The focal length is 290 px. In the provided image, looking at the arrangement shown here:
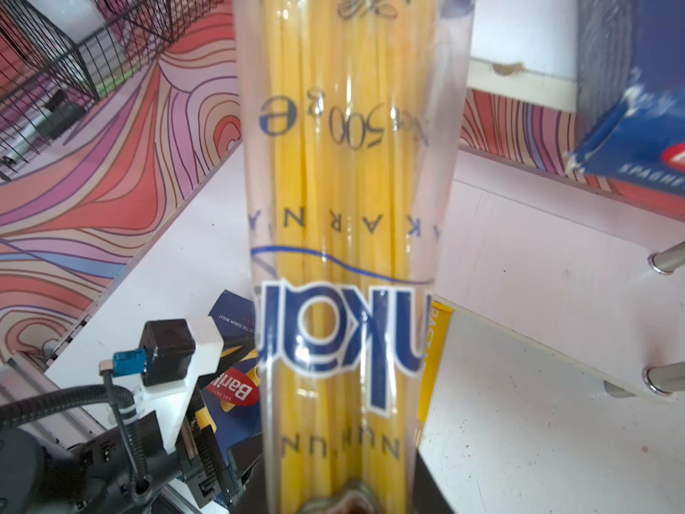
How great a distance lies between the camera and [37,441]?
0.16 meters

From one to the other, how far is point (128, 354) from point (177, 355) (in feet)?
0.10

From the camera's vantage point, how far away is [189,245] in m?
0.53

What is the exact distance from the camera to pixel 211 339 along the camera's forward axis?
20.1 centimetres

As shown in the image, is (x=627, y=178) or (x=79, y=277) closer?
(x=627, y=178)

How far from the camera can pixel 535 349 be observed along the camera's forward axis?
0.43 metres

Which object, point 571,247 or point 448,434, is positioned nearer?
point 448,434

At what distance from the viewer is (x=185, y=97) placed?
554 millimetres

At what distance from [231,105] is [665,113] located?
73.4cm

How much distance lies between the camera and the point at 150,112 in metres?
0.51

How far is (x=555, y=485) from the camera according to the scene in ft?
1.18

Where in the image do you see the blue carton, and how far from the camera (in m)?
(674, 147), 0.100 m

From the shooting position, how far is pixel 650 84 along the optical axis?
96 millimetres

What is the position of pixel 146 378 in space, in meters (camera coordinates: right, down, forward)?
(-0.126, 0.073, 0.182)

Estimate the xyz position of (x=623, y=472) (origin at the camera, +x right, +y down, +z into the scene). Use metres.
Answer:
(0.344, 0.247, 0.363)

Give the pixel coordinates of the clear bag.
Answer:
(350, 222)

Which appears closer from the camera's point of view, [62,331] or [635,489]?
[635,489]

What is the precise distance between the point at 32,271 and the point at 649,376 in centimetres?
85.4

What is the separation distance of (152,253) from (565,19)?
2.016ft
